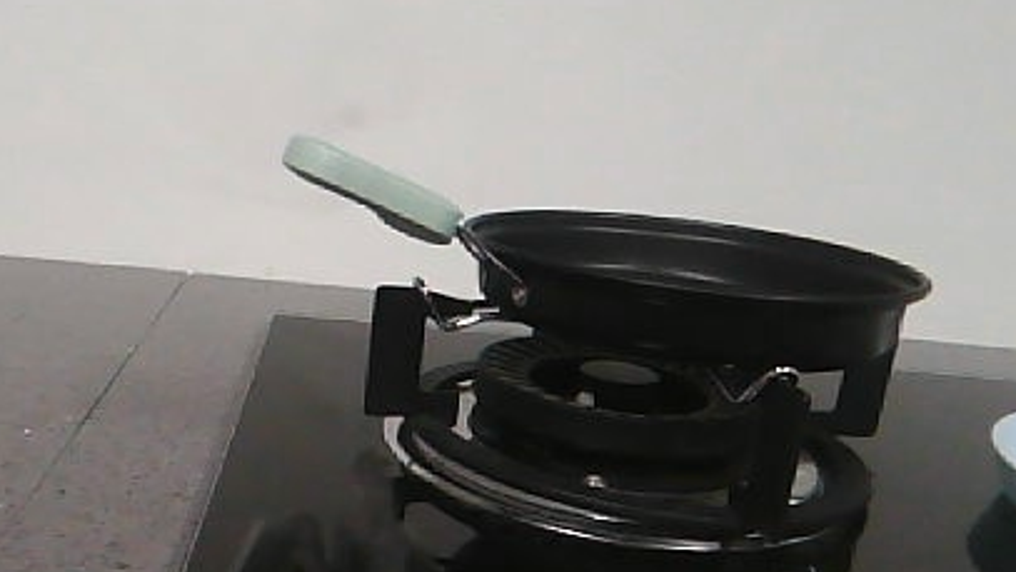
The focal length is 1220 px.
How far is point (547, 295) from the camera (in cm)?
41.0
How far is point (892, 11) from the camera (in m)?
0.70
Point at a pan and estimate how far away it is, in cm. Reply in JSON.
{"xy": [630, 283], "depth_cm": 39.0}
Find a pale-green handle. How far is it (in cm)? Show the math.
Pixel: (425, 216)
Opposite edges: (284, 151), (457, 229)
Apparent size = √((457 − 284)² + (229 − 151)²) = 190 px
Real size ≈ 6.5 cm
Distance from the camera = focal length × real size / apparent size = 1220 × 6.5 / 190 = 41.7 cm
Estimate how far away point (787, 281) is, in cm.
50.2
